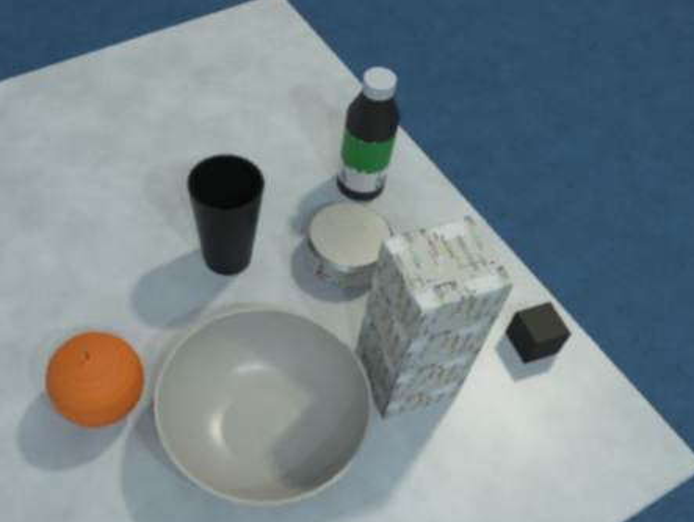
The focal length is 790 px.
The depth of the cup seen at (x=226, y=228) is 68.9 cm.
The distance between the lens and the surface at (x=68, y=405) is 60.4 cm.
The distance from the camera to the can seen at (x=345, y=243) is 75.5 cm.
